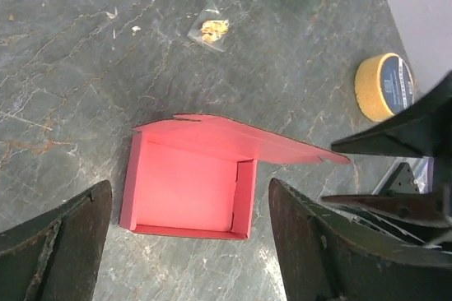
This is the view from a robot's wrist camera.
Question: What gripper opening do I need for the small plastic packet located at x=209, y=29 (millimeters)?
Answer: Approximately 35 mm

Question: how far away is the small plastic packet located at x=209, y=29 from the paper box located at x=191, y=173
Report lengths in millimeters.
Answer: Approximately 154 mm

